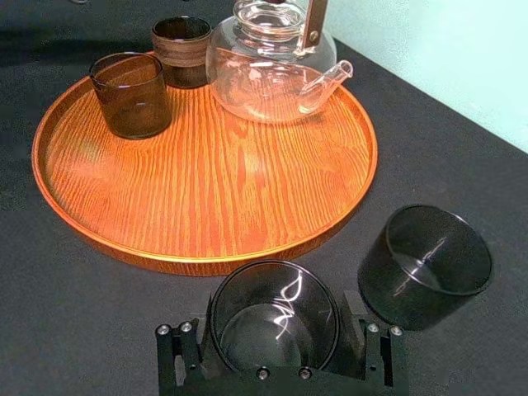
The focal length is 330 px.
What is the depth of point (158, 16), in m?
0.537
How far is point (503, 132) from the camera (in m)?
0.376
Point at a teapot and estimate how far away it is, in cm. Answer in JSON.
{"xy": [268, 75], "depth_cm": 31.1}
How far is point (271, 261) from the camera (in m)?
0.189
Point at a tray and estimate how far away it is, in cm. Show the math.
Location: (231, 181)
Opposite edges: (34, 170), (371, 181)
Apparent size = √((371 - 34)² + (181 - 170)²) = 337 px
Actual size ≈ 28.7 cm
Depth = focal length · actual size / apparent size = 330 · 28.7 / 337 = 28.1 cm
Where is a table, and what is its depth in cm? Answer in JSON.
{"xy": [463, 164], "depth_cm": 33.6}
